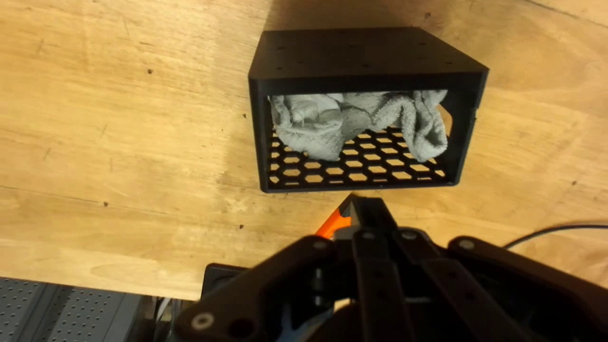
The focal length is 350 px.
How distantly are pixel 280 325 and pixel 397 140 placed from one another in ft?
0.696

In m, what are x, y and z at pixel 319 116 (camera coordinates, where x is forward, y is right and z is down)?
(0.247, 0.010, -0.040)

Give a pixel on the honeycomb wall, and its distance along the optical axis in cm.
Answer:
(345, 174), 24.4 cm

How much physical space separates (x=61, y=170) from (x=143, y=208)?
0.089 meters

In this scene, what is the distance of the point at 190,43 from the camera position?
1.007 feet

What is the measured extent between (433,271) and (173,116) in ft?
1.010

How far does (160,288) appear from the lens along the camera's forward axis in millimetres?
477

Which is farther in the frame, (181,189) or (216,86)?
(181,189)

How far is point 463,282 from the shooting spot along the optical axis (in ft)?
0.307

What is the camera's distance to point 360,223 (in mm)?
144

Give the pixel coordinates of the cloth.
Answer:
(316, 125)

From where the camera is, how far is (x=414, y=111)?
251 mm

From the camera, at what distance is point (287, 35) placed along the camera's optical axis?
0.286 metres

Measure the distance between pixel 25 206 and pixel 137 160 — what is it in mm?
150

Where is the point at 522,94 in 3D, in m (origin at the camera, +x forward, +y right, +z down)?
(0.345, 0.215, -0.077)

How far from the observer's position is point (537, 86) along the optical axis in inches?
13.44

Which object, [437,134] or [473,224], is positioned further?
[473,224]

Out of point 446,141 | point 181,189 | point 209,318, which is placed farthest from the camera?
point 181,189

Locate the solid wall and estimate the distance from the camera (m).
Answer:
(365,54), 0.229 m

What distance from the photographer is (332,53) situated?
23.3 centimetres
